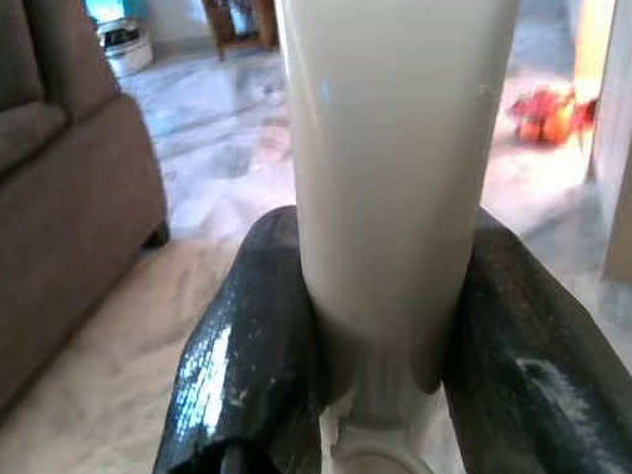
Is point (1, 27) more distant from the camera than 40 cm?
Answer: Yes.
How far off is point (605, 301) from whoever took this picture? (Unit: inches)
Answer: Around 40.7 in.
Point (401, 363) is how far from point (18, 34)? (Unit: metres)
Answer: Around 1.179 m.
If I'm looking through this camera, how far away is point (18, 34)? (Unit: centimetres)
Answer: Around 99.4 cm.
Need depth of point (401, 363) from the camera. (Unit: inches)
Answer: Around 2.7 in.
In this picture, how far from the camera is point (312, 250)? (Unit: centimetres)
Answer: Around 6.3 cm.
